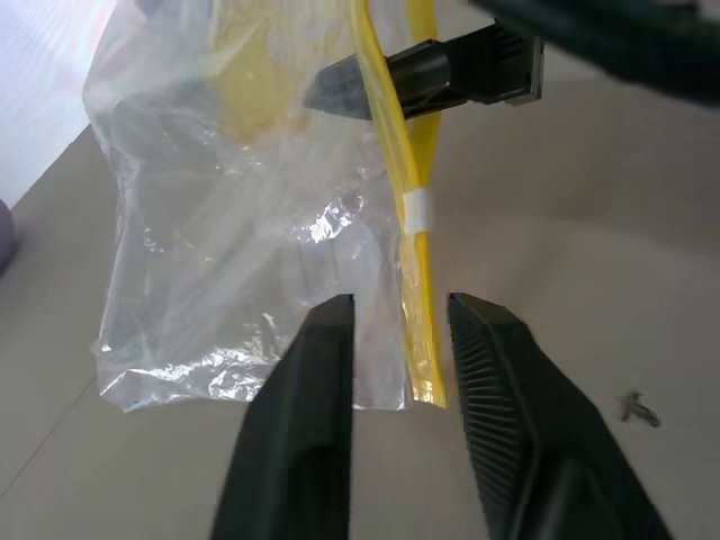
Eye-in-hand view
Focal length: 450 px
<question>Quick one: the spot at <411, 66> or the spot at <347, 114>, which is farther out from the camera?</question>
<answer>The spot at <347, 114></answer>
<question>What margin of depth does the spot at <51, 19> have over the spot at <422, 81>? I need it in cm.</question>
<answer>53.4 cm</answer>
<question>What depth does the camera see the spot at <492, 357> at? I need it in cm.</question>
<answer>7.2 cm</answer>
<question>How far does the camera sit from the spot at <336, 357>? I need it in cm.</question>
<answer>7.2 cm</answer>
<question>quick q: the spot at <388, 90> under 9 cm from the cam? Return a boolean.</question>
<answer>False</answer>
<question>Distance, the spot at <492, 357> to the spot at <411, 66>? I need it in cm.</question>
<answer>8.3 cm</answer>
